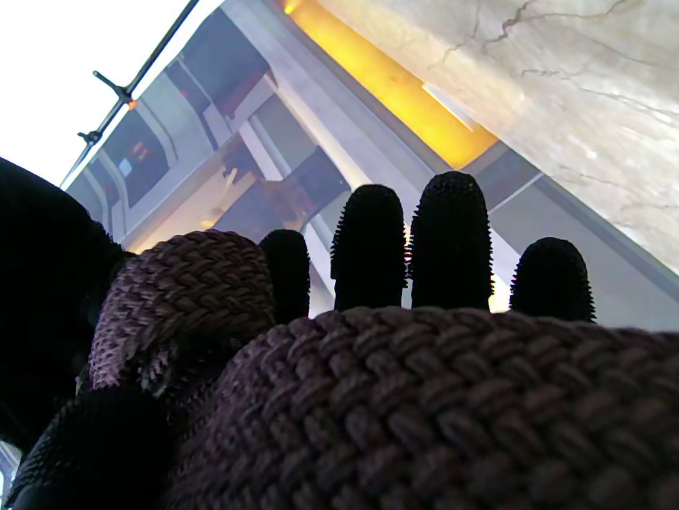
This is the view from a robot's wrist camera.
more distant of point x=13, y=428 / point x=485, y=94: point x=485, y=94
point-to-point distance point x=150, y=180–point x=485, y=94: 717 mm
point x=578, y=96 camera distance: 268 mm
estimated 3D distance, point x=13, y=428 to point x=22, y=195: 103 mm
